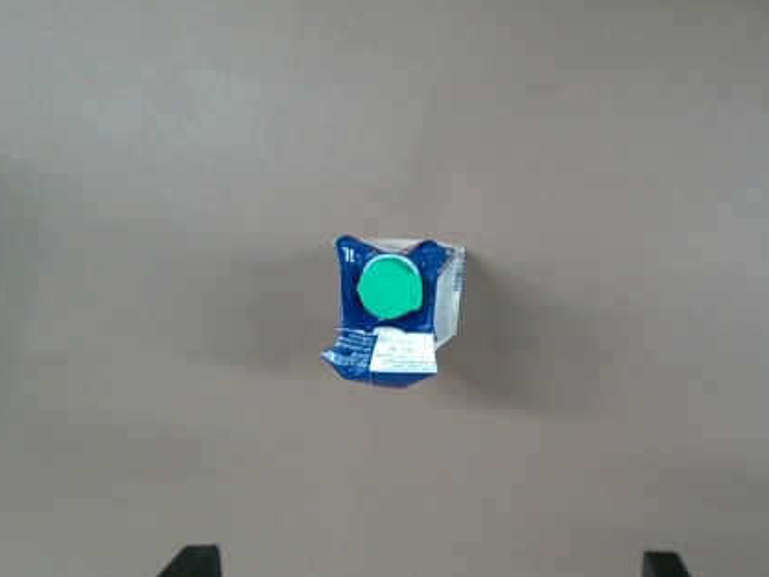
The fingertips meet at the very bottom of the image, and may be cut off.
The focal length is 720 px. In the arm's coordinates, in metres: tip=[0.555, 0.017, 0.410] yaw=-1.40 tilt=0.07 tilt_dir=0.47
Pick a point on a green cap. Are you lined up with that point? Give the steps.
Green cap: pixel (390, 282)
Spot straight below the gripper: (478, 356)
Error right in the image ~ -0.041 m
Error up in the image ~ 0.063 m
Image right, in the arm's axes = (cos(yaw), sin(yaw)) = (cos(-1.40), sin(-1.40)) = (0.170, -0.985)
Image up, in the arm's axes = (-sin(yaw), cos(yaw)) = (0.985, 0.170)
Move = error right * image right + error up * image up = -0.041 * (0.170, -0.985) + 0.063 * (0.985, 0.170) = (0.055, 0.051) m
New position = tip + move = (0.555, 0.017) + (0.055, 0.051) = (0.610, 0.068) m
Length of the move = sqrt(0.055**2 + 0.051**2) = 0.075 m
Lined up (within 0.02 m)? 0.075 >= 0.02, so no
